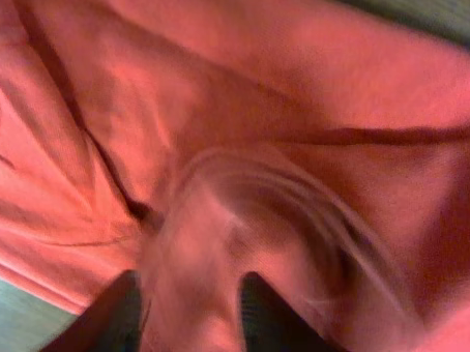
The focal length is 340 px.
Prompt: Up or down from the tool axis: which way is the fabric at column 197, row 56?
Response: Up.

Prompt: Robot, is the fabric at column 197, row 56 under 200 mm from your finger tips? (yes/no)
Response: Yes.

